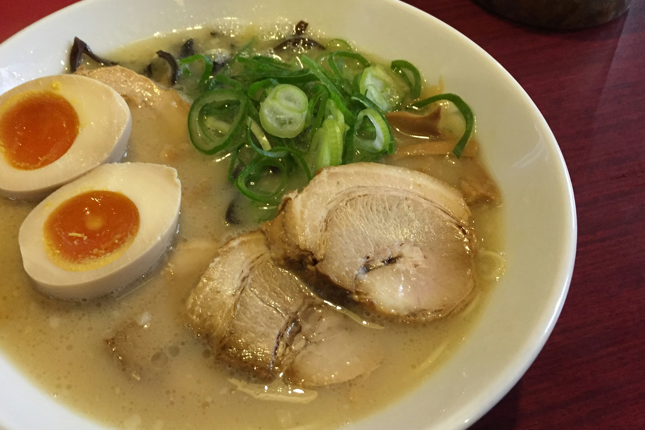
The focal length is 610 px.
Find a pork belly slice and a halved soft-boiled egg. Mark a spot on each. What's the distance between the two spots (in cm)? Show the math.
Pork belly slice: pixel (380, 238), depth ≈ 18.0 cm
Halved soft-boiled egg: pixel (101, 230), depth ≈ 18.0 cm
Gap across the image ≈ 8.2 cm
Depth gap = 18.0 - 18.0 = 0.0 cm
Straight-line distance = sqrt(gap across the image^2 + depth gap^2) = sqrt(8.2^2 + 0.0^2) = 8.2 cm
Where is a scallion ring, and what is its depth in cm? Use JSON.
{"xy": [219, 110], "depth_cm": 22.1}
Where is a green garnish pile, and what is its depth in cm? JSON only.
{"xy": [300, 114], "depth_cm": 20.7}
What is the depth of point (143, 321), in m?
0.18
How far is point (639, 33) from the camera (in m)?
0.27
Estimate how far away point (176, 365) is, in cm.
16.9
